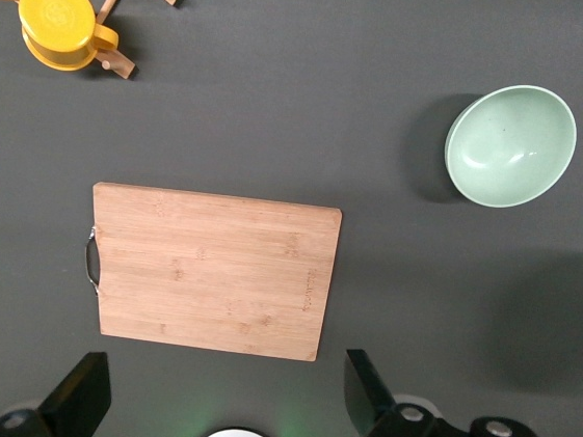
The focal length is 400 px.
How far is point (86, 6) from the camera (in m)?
0.396
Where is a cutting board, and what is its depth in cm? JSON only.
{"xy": [205, 271], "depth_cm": 56.8}
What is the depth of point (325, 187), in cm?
52.8
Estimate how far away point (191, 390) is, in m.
0.655
